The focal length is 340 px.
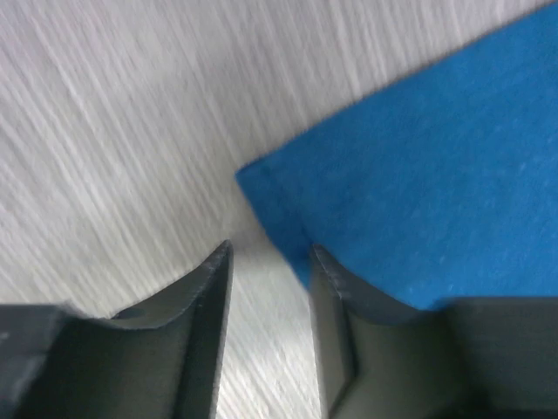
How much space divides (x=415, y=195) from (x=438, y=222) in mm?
19

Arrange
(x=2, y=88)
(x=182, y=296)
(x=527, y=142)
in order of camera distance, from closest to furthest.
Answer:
(x=182, y=296) < (x=2, y=88) < (x=527, y=142)

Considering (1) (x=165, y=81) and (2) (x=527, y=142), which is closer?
(1) (x=165, y=81)

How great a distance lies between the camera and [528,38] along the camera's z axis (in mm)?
148

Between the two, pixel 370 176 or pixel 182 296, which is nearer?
pixel 182 296

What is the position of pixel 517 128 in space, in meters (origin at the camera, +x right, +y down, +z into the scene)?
(0.111, -0.039, 0.158)

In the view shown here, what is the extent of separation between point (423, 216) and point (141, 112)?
13.2cm

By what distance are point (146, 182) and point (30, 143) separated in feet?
0.146

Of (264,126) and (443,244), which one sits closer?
(264,126)

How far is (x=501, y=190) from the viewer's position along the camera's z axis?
0.543 feet

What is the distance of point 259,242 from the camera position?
154 millimetres

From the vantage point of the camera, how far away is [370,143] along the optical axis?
150 millimetres

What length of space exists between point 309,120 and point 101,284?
0.114 meters

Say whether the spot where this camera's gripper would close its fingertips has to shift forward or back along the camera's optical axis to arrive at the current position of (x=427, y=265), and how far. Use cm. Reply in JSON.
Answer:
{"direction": "forward", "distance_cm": 2.1}

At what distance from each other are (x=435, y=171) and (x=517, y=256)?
0.226 ft

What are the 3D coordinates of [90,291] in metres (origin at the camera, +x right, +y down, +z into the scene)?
(-0.083, 0.035, 0.148)

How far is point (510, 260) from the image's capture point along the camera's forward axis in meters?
0.176

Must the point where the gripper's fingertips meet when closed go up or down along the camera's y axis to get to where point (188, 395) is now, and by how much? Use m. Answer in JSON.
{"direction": "down", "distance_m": 0.021}

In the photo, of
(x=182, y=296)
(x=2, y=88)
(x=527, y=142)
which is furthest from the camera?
(x=527, y=142)

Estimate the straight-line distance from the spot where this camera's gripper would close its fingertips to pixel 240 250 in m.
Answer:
0.015

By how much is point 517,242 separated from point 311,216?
0.111 metres

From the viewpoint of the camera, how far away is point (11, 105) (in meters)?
0.126

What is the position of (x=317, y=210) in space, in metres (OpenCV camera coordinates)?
(0.017, 0.000, 0.154)

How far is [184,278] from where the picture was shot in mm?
103

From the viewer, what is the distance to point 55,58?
0.124m

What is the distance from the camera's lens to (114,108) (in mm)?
131

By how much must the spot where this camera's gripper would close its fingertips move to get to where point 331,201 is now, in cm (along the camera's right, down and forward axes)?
(2.7, -2.3, 0.5)
